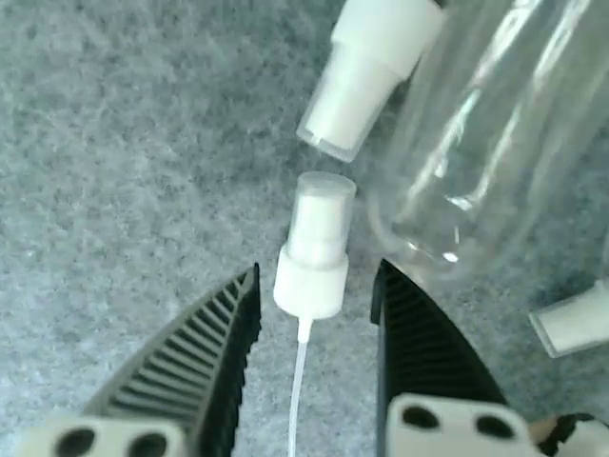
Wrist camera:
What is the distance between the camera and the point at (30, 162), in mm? 143 mm.
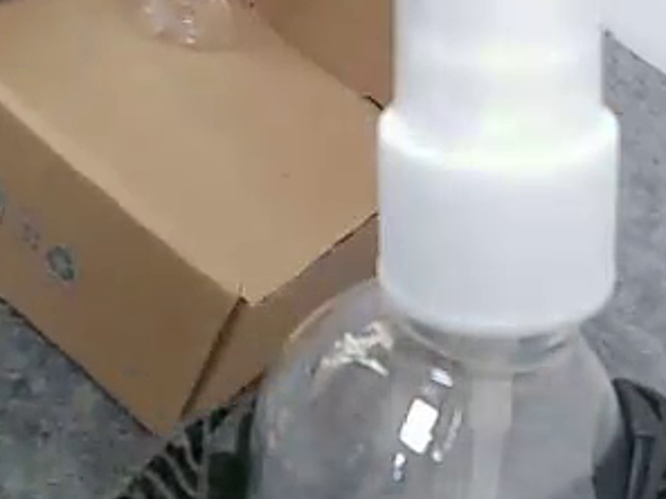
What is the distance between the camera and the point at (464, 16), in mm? 87 mm.
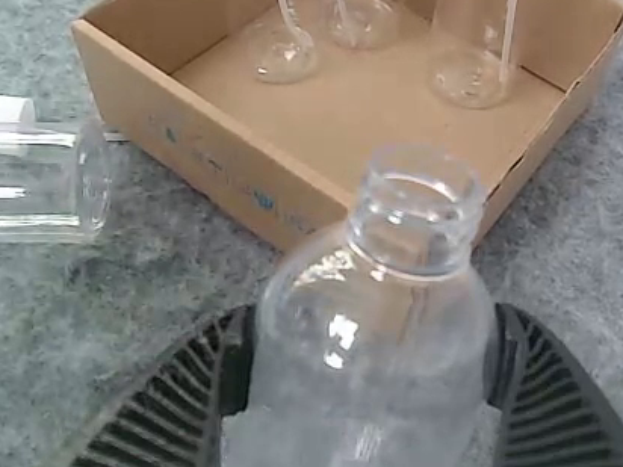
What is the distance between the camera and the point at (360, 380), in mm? 118 mm.
